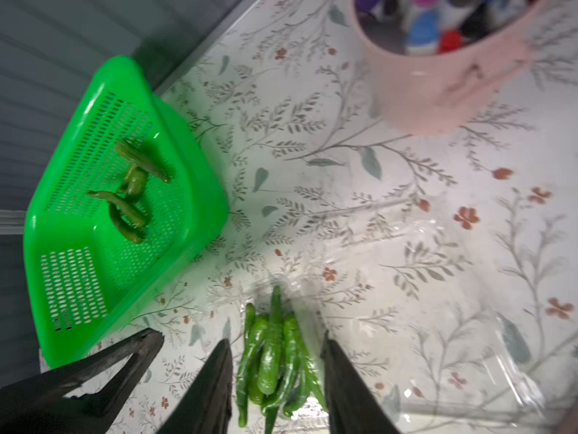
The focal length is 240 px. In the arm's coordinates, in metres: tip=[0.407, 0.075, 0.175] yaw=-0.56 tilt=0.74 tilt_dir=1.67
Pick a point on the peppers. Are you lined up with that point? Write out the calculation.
Peppers: at (274, 354)
Where the gripper would land if it went straight down: (281, 353)
Gap right in the image ≈ -0.081 m
Gap up in the image ≈ -0.064 m
Image right, in the arm's axes = (cos(yaw), sin(yaw)) = (cos(-0.56), sin(-0.56)) = (0.847, -0.531)
Image up, in the arm's axes = (-sin(yaw), cos(yaw)) = (0.531, 0.847)
Move = gap right × image right + gap up × image up = -0.081 × (0.847, -0.531) + (-0.064) × (0.531, 0.847) = (-0.103, -0.011) m
Goal = tip + move = (0.407, 0.075) + (-0.103, -0.011) = (0.304, 0.064) m
Distance to move = √((-0.103)² + (-0.011)²) = 0.104 m
Lined up (within 0.02 m)? 0.104 ≥ 0.02, so no
